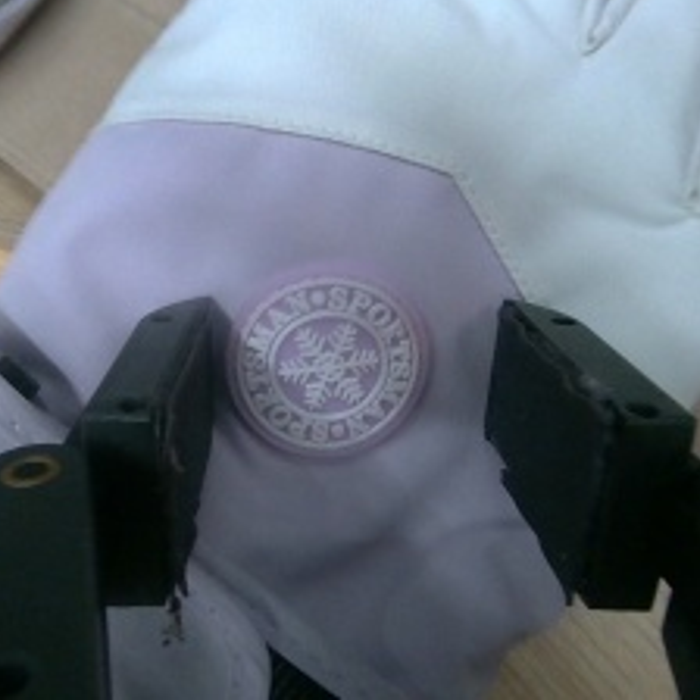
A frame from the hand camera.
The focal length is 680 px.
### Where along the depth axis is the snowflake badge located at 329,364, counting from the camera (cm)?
It's 9.2 centimeters away.

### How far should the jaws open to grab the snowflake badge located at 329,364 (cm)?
Looks like 2.5 centimeters.

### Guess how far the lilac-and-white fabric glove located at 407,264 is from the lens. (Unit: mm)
That's 94 millimeters.

